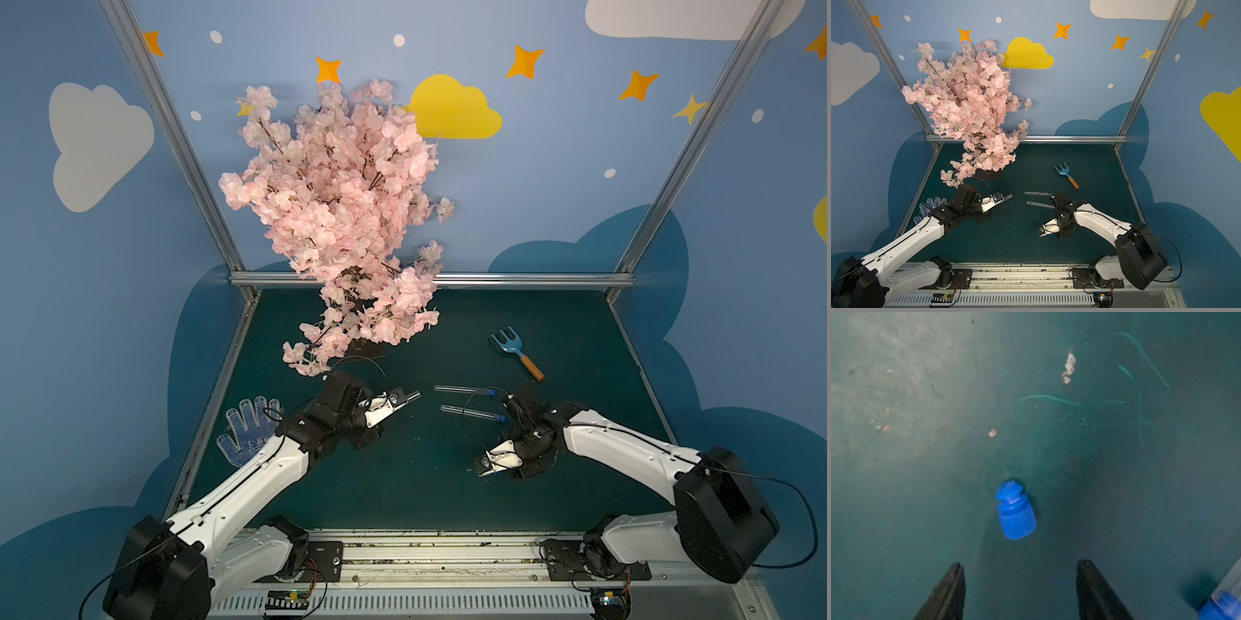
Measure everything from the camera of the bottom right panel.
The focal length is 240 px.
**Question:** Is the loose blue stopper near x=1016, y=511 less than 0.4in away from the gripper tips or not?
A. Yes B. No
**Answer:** B

